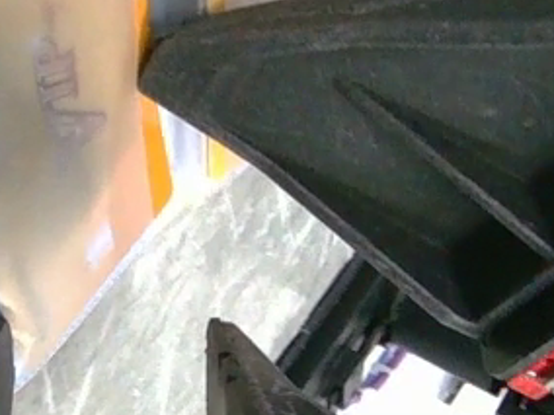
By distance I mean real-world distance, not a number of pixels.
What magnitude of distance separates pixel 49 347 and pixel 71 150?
0.043m

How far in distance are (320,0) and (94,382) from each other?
111 mm

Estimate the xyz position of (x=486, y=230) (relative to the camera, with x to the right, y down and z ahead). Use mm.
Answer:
(39, 5, 167)

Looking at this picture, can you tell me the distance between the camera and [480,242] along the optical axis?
0.549ft

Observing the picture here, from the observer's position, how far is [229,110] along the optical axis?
0.158 meters

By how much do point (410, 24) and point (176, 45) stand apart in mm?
40

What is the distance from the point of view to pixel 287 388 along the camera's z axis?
0.350 feet

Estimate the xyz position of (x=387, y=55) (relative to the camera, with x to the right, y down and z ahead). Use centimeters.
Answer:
(1.8, -2.6, 14.9)

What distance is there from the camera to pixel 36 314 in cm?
15.3

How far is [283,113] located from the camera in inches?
6.19

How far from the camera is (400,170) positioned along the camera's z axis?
16.3cm

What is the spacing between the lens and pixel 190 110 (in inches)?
6.21

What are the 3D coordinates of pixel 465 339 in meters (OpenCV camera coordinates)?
(0.081, 0.059, 0.386)

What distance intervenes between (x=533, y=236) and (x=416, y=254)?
0.022m

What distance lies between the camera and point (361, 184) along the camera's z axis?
165 mm

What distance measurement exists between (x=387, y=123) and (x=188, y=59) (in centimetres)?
3.7

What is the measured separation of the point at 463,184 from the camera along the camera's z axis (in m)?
0.154

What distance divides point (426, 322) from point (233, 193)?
0.614 ft
